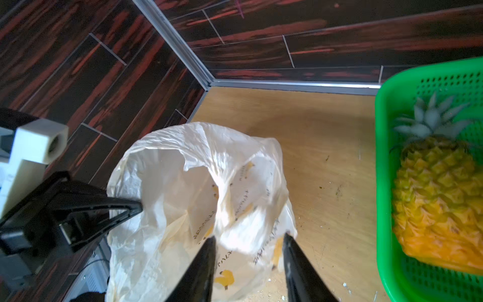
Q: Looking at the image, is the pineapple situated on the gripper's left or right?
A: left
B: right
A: B
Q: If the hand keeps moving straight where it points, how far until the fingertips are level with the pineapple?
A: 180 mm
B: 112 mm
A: B
